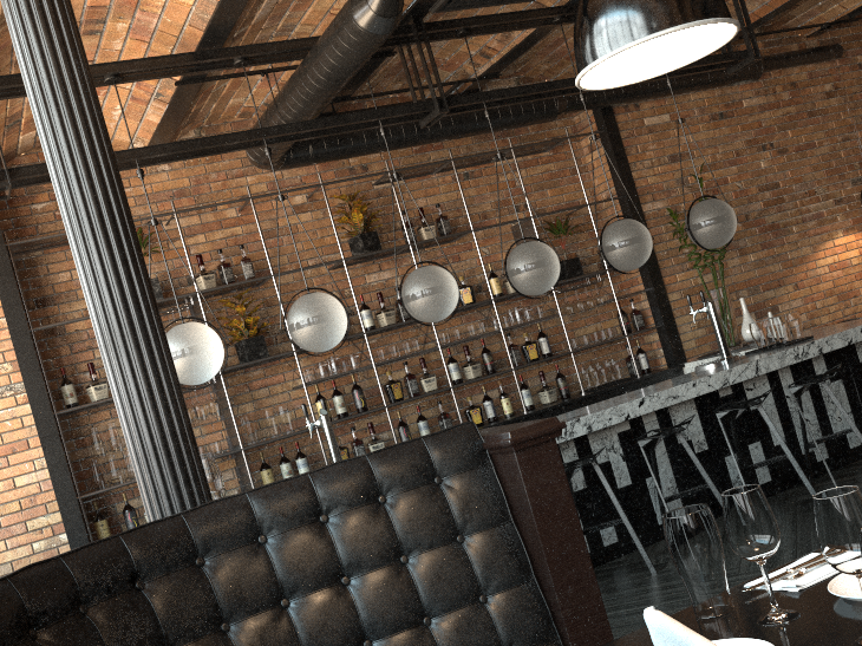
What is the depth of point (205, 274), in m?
7.461
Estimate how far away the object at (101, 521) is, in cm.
701.8
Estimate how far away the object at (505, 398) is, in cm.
835.7
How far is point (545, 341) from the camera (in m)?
8.546
